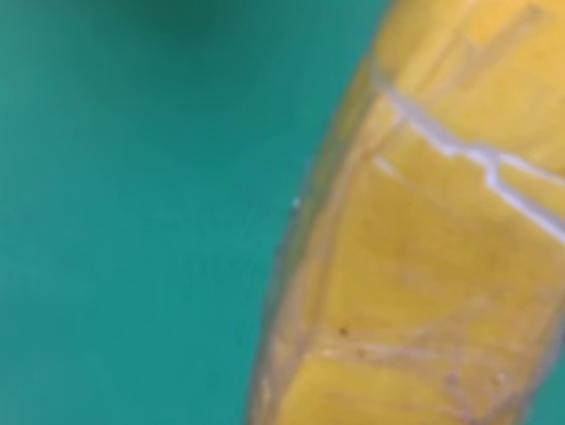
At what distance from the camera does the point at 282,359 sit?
3.58 inches

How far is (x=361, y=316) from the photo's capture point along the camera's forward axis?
88 mm

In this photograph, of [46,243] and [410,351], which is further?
[46,243]

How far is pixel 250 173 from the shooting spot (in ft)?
0.837

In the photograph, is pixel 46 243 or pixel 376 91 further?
pixel 46 243

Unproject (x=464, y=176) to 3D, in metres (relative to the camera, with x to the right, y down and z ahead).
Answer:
(0.018, -0.004, 0.083)

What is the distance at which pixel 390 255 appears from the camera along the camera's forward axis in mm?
86

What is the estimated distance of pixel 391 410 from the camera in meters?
0.091

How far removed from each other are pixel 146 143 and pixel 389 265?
181 millimetres

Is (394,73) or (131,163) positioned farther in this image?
(131,163)

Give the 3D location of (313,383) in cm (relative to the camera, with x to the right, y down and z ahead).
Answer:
(0.3, 1.8, 9.1)

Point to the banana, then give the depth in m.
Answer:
[463,291], 0.087 m

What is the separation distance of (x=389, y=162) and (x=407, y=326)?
18 mm

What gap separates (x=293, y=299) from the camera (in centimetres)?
8.9

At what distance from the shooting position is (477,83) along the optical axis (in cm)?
8.0

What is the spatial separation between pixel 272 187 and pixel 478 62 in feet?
0.580

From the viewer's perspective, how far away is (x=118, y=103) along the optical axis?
0.843 feet
